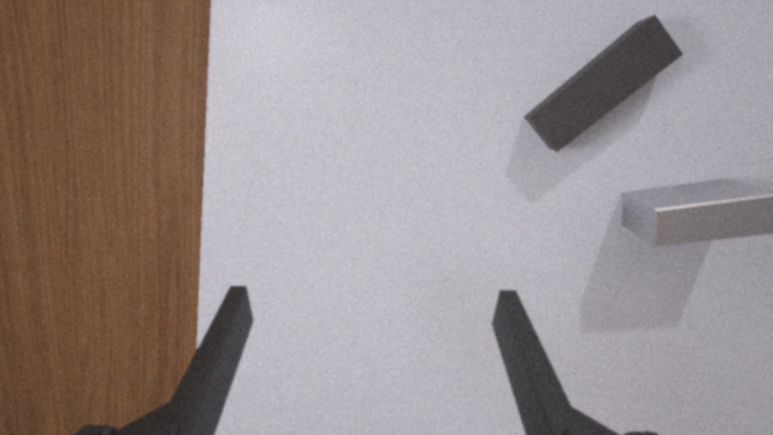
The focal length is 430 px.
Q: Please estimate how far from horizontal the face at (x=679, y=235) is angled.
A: 0 deg
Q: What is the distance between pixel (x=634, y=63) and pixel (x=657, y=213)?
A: 2.7 inches
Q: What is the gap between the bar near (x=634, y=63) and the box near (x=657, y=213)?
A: 1.7 inches
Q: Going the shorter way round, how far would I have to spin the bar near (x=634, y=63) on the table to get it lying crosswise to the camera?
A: 42 deg
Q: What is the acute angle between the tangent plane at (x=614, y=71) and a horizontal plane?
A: 0 deg
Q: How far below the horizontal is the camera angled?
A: 74 deg
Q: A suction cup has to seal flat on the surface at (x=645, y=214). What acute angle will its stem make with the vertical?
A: 90 deg
